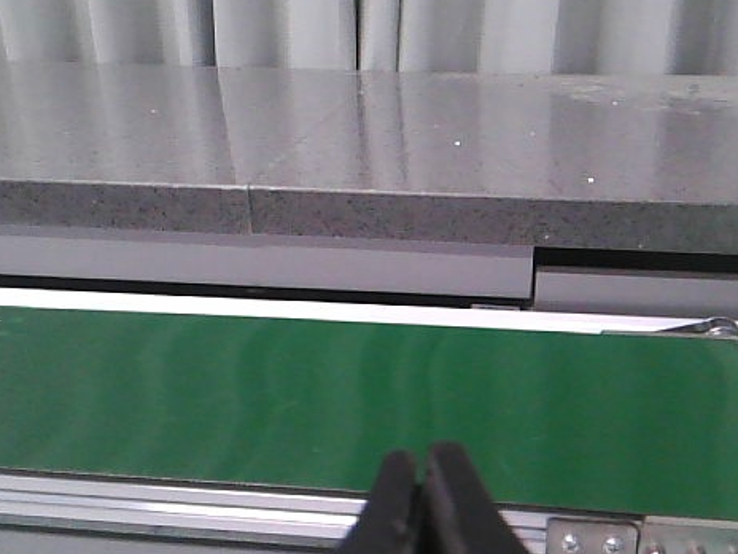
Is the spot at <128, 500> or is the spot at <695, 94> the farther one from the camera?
spot at <695, 94>
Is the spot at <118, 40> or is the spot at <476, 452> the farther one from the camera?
spot at <118, 40>
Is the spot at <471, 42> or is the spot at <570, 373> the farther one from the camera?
spot at <471, 42>
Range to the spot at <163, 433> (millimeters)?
351
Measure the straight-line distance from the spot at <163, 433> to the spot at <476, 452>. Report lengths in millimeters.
138
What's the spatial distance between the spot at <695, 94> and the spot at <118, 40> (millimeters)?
867
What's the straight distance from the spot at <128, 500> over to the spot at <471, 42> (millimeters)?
1011
